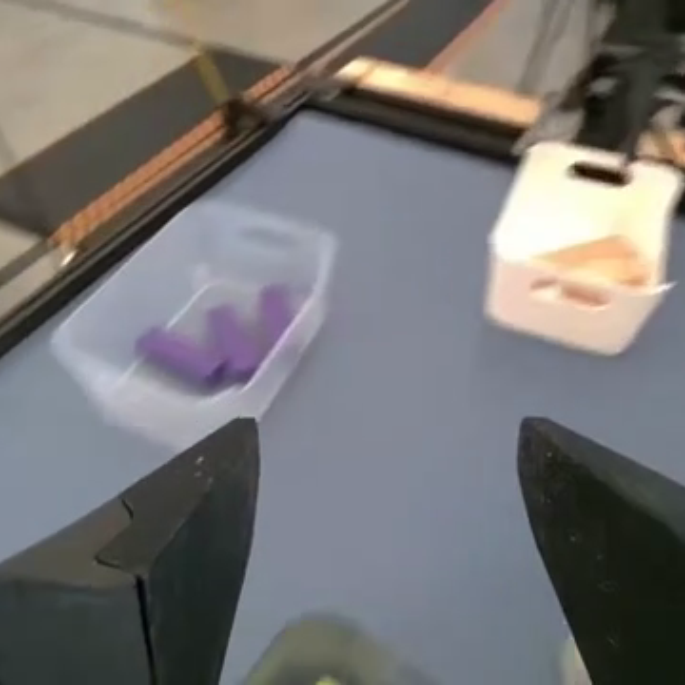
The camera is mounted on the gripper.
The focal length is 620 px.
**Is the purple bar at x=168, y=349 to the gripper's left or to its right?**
left

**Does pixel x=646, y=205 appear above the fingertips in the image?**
yes

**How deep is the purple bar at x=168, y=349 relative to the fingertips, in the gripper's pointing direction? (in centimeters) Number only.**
37.6

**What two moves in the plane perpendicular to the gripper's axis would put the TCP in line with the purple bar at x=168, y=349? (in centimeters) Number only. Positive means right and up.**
(-14.8, -11.7)

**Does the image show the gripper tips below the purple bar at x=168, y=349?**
yes

